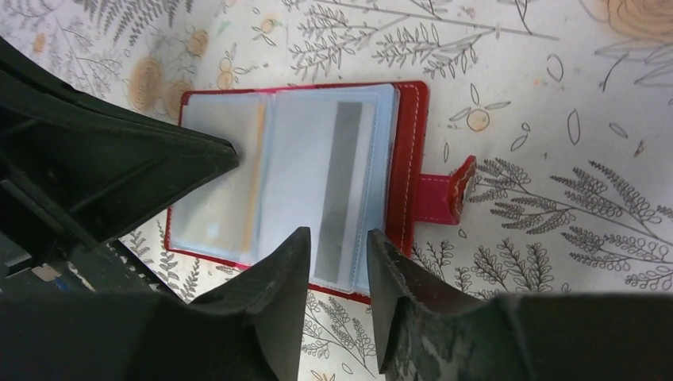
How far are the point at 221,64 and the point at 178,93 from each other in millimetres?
41

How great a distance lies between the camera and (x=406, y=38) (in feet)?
0.528

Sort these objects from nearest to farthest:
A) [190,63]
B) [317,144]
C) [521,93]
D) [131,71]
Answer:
[521,93] → [317,144] → [190,63] → [131,71]

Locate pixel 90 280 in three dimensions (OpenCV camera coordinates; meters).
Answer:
(-0.198, 0.068, 0.269)

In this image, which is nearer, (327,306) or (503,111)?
(503,111)

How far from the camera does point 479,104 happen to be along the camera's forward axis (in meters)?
0.145

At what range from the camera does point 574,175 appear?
12.9cm

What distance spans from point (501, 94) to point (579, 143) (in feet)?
0.114

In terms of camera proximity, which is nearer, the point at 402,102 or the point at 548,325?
the point at 548,325

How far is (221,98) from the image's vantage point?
7.77 inches

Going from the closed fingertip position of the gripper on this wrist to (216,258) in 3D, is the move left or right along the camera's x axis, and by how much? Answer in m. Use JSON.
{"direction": "left", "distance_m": 0.074}

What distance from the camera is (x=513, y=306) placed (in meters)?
0.033

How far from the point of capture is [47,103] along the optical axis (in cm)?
14.0

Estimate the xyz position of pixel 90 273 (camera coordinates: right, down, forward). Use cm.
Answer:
(-19.9, 6.3, 27.0)

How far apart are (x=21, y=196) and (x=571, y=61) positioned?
228 mm

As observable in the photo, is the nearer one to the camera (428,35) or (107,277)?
(428,35)

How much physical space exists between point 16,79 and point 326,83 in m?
0.130

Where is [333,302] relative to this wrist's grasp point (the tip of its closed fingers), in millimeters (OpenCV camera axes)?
(-2, 36, 23)

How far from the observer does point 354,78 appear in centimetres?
17.3

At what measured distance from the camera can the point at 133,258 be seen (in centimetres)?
24.7

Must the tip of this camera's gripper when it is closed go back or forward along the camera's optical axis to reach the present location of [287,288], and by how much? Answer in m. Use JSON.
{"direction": "back", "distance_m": 0.056}

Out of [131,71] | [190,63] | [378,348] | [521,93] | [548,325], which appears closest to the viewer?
[548,325]

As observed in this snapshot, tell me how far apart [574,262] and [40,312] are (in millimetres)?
152

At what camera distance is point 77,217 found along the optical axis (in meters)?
0.156

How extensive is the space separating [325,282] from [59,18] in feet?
1.150

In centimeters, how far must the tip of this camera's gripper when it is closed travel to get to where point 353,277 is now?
2.2

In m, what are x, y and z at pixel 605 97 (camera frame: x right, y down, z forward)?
(0.099, -0.036, 0.126)
